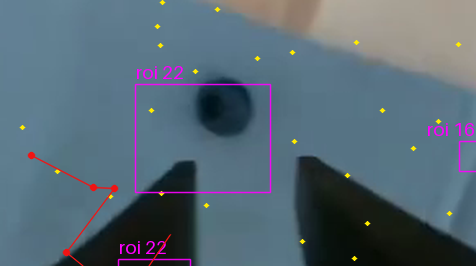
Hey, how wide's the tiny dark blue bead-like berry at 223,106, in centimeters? 1.5
